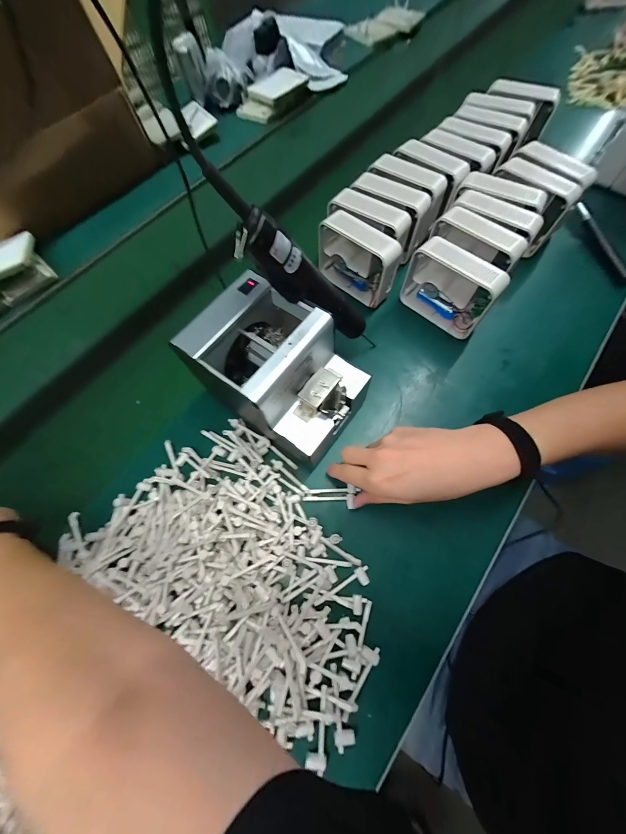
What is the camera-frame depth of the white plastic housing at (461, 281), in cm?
41.2
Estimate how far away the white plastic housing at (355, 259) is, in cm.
44.0
